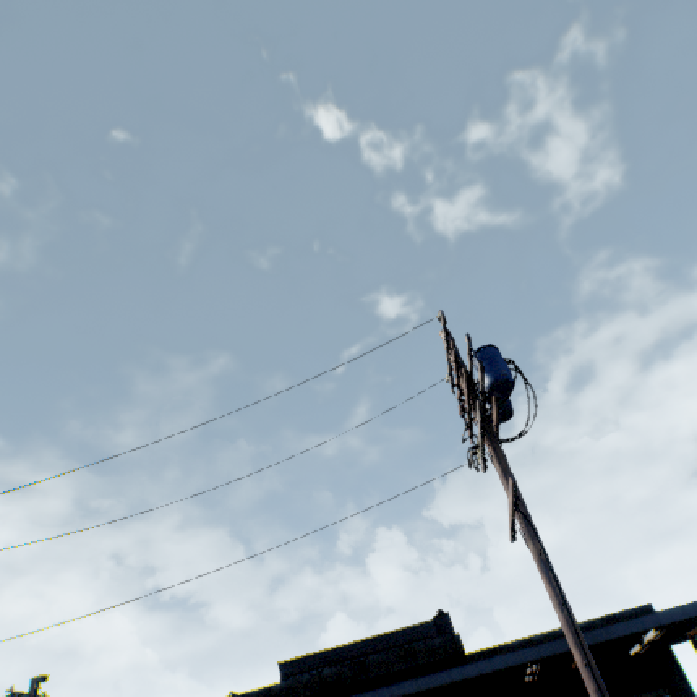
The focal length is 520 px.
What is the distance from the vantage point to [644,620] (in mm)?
15191

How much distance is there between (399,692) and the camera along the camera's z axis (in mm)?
15482

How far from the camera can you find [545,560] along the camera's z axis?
6967 millimetres

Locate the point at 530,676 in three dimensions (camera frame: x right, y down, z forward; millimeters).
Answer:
(6830, 12319, 17864)

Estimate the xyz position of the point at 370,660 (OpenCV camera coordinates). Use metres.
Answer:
(0.85, 11.29, 17.46)

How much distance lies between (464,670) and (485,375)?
12.1m

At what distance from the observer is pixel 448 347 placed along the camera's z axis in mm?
9697

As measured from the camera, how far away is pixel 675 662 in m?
18.4

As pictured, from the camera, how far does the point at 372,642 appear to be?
68.4 feet

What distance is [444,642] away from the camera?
17.3 meters

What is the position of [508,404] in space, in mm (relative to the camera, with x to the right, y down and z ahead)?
(2896, 1093, 9120)

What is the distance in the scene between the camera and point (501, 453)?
8.24 m

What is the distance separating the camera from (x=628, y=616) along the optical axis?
775 inches
